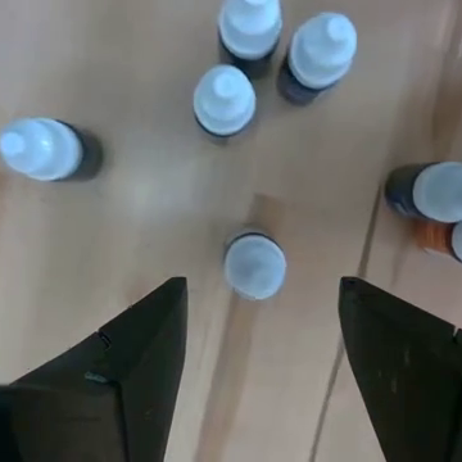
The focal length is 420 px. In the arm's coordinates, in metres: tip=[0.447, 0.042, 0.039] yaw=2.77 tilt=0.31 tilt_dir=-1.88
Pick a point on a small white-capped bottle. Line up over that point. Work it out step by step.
Small white-capped bottle: pixel (50, 152)
Where the gripper would land: (271, 298)
Gap right in the picture ≈ -0.058 m
Gap up in the picture ≈ 0.040 m
Picture right, in the arm's axes = (cos(yaw), sin(yaw)) = (cos(2.77), sin(2.77)) = (-0.932, 0.363)
Picture up, in the arm's axes = (-sin(yaw), cos(yaw)) = (-0.363, -0.932)
Move = gap right × picture right + gap up × picture up = -0.058 × (-0.932, 0.363) + 0.040 × (-0.363, -0.932) = (0.040, -0.058) m
New position = tip + move = (0.447, 0.042) + (0.040, -0.058) = (0.487, -0.016) m
Length of the move = √(0.040² + (-0.058)²) = 0.070 m
Already lined up (within 0.02 m)? 0.070 ≥ 0.02, so no
